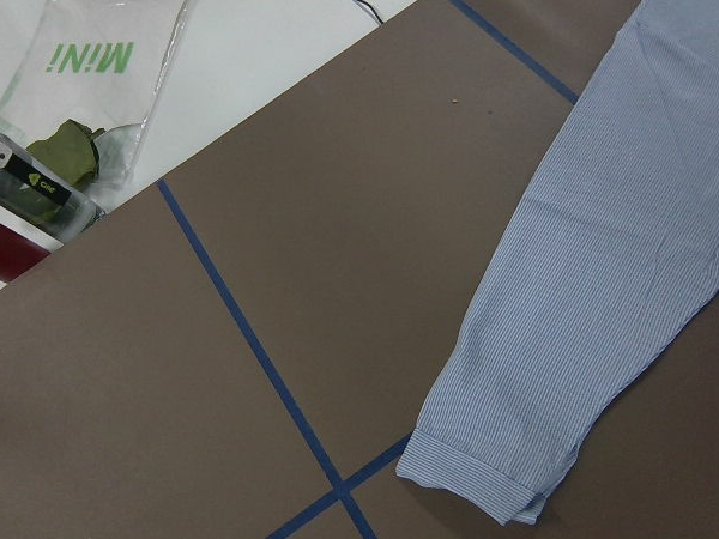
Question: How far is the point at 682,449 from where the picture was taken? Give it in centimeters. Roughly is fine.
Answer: Its depth is about 43cm.

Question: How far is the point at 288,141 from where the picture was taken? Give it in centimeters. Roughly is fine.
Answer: Its depth is about 62cm.

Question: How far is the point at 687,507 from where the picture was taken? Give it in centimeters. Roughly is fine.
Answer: Its depth is about 42cm.

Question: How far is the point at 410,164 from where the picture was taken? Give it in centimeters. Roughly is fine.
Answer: Its depth is about 58cm.

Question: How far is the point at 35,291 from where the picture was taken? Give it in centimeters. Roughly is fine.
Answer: Its depth is about 62cm.

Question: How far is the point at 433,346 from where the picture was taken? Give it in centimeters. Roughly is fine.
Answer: Its depth is about 50cm.

